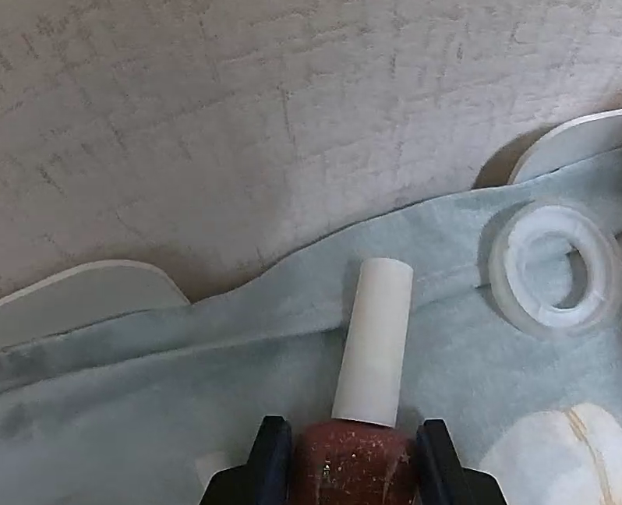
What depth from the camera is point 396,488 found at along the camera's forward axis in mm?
99

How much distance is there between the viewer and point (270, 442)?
0.105 metres

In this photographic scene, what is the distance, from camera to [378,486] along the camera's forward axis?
3.86 inches

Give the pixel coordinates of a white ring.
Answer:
(553, 270)

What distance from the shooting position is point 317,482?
3.95 inches

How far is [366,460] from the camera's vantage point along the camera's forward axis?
100mm

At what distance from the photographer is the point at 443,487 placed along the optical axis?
84 mm

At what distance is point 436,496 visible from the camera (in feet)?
0.278

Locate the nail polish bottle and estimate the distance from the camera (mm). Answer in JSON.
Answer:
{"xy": [350, 498], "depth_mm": 98}
